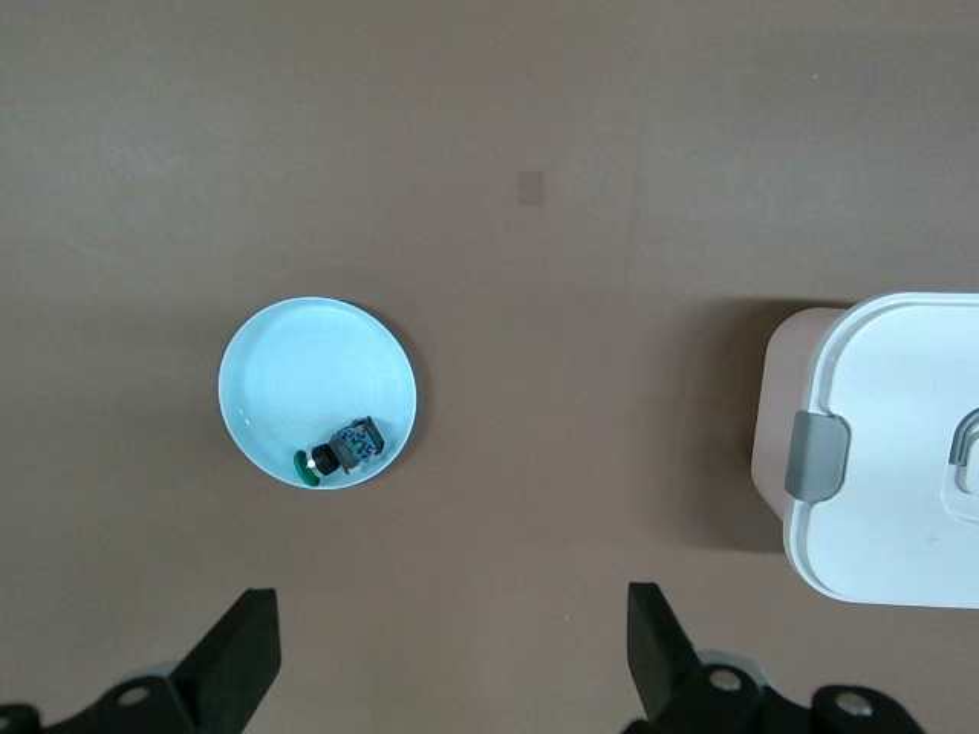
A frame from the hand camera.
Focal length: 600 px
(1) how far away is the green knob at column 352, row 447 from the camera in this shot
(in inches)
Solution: I'd say 21.6 in.
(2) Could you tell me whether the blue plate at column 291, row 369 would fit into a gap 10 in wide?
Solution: yep
